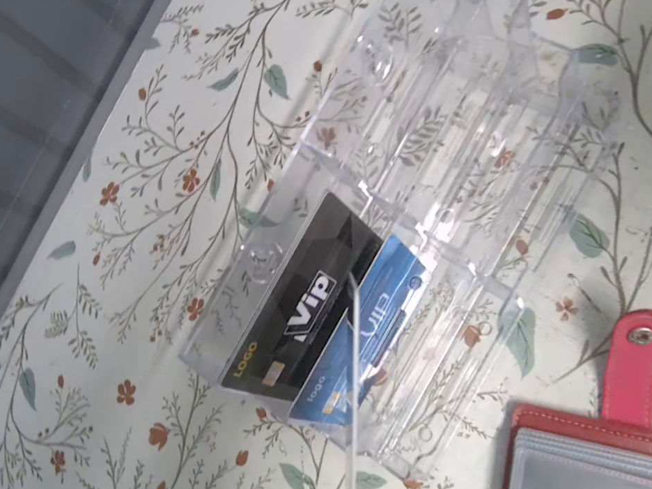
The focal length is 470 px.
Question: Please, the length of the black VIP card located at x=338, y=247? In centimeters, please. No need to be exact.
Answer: Approximately 8 centimeters

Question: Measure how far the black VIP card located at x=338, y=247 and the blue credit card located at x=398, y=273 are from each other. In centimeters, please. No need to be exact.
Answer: Approximately 3 centimeters

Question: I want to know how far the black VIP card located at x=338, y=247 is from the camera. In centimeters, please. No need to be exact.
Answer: Approximately 21 centimeters

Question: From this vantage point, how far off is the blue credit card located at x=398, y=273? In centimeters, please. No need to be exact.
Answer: Approximately 22 centimeters

